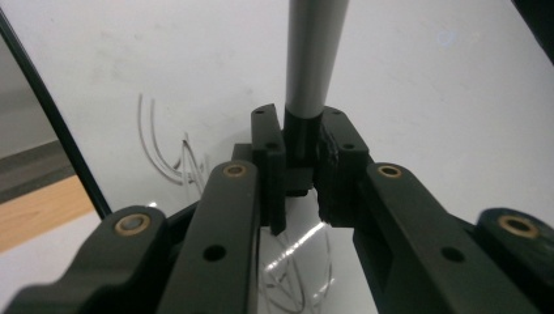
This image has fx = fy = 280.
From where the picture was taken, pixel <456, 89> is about 189 millimeters away.
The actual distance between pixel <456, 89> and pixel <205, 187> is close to 188 millimeters.
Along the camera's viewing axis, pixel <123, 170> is 90 millimeters out.
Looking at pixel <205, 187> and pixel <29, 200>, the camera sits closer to pixel <205, 187>.
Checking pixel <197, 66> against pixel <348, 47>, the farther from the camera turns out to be pixel <348, 47>.
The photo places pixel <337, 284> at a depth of 110 millimeters.
